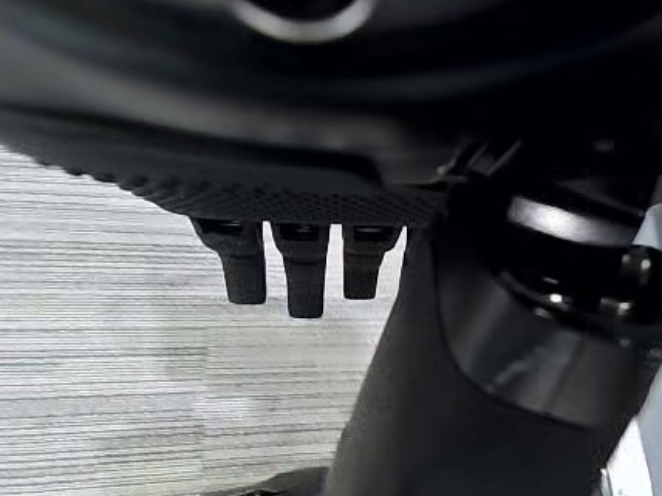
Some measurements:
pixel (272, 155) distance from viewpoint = 2.5 inches
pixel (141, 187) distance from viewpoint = 3.1 inches
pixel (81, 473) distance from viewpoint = 20.3 inches
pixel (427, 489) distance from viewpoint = 3.2 inches
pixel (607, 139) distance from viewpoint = 2.4 inches
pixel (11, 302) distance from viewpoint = 22.6 inches
